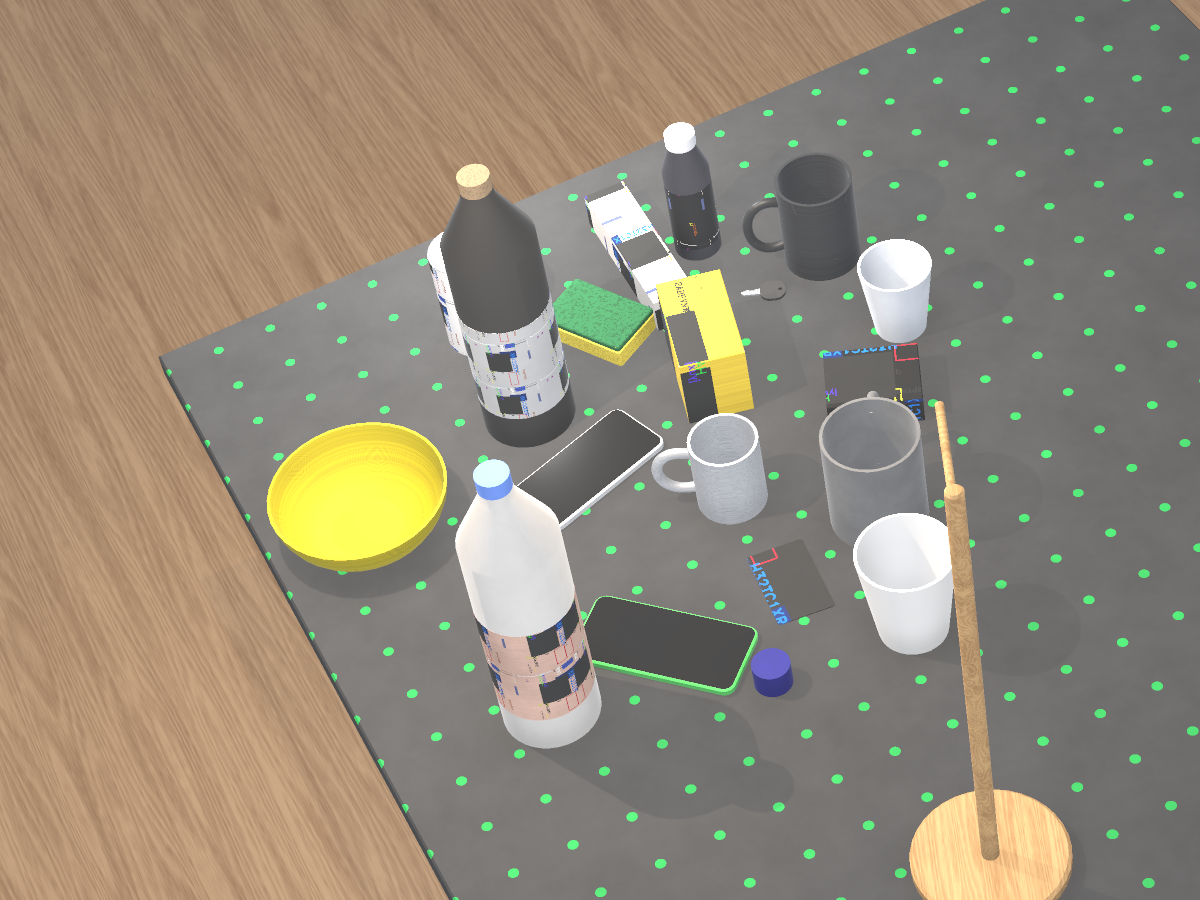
[request] Length of the straight line joining the sponge at x=602, y=322 and the mug at x=871, y=464?
[reply] 0.33 m
[request] Say the depth of the phone at x=592, y=465.
[reply] 2.99 m
[request] Judging from the image, how far is the phone at x=592, y=465 from the bowl at x=358, y=496?
[reply] 0.22 m
[request] Need depth of the sponge at x=602, y=322 from the camera.
[reply] 3.09 m
